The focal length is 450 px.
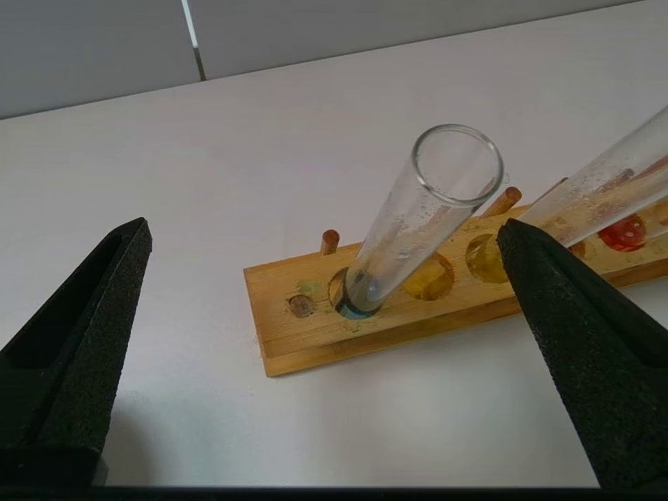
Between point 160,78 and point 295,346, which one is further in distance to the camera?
point 160,78

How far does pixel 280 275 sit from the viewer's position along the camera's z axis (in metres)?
0.187

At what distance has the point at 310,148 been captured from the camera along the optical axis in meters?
0.316

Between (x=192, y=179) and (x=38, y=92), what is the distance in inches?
4.94

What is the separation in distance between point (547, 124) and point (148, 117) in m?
0.292

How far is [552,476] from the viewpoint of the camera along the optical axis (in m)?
0.251

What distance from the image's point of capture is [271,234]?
0.289 metres

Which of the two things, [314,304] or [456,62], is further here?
[456,62]

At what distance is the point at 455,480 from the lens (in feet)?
0.804

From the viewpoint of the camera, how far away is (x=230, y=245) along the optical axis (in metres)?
0.284

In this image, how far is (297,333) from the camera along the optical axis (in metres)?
0.179

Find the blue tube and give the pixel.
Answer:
[413, 219]

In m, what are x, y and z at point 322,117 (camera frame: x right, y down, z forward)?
(-0.009, -0.097, 0.328)

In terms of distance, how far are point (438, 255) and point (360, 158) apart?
139 mm

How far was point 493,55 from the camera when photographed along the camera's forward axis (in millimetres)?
364

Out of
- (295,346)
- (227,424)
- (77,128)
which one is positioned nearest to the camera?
(295,346)

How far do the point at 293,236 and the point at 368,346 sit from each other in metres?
0.084

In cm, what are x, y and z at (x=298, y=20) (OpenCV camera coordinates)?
(-2.5, -15.9, 30.7)
